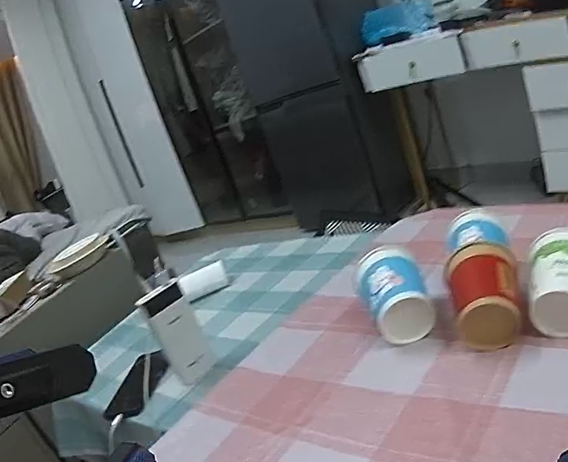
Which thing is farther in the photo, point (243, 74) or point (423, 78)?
point (243, 74)

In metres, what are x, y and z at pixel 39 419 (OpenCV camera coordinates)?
(-0.615, 0.422, 1.007)

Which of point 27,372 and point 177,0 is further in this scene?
point 177,0

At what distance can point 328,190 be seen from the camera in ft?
7.28

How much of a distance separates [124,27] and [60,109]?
2.407 ft

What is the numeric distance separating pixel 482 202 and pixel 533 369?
1815 mm

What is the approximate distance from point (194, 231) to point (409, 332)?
285.7 cm

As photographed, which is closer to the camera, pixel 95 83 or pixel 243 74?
pixel 243 74

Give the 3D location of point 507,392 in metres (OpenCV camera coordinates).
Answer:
(0.172, 0.122, 0.328)

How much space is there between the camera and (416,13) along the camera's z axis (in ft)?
6.23

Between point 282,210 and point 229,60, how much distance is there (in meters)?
0.86

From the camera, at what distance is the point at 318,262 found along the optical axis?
3.176ft

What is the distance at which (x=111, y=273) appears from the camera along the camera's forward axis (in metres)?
1.19

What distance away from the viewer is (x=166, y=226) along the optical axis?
3.27 metres

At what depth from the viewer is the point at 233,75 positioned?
2.44m

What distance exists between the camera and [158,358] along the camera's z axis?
813mm

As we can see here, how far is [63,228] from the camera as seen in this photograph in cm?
243.3
